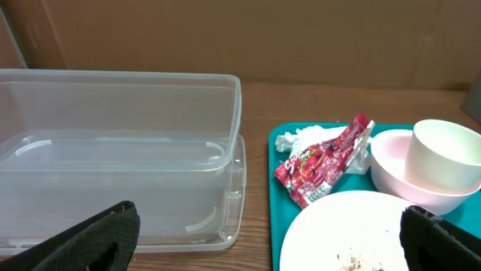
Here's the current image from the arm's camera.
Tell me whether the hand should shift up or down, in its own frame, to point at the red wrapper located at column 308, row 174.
down
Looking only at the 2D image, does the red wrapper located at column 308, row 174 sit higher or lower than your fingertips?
higher
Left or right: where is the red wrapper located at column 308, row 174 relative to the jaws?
right
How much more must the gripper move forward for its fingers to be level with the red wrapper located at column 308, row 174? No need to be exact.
19 centimetres
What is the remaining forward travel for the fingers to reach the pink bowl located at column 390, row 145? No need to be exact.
24 centimetres
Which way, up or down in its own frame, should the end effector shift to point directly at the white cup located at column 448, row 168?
down
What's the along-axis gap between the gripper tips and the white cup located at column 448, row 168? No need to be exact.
14 centimetres
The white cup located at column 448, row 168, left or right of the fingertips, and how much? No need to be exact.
right: 17 centimetres
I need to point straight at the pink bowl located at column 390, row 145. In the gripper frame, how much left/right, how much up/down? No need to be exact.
right: 16 centimetres / down: 12 centimetres
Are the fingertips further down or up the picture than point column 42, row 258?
up
